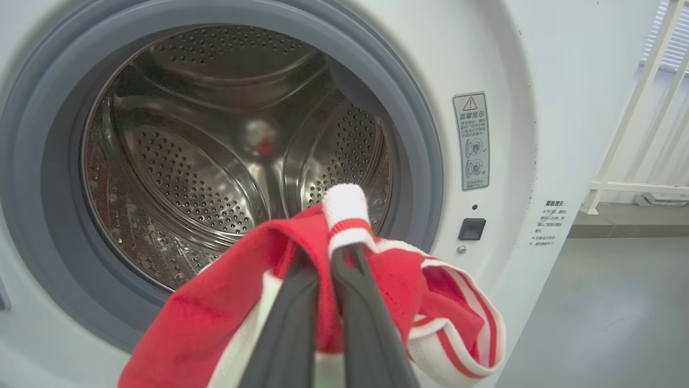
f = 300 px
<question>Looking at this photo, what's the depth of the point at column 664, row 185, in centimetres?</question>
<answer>168.8 cm</answer>
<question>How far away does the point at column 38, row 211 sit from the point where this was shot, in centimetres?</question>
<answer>19.8 cm</answer>
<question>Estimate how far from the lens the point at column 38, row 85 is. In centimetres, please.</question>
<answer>17.1 cm</answer>
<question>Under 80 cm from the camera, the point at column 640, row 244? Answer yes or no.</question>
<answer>no</answer>
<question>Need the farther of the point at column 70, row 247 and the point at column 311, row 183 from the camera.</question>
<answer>the point at column 311, row 183</answer>
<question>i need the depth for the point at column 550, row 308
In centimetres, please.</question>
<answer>96.5 cm</answer>
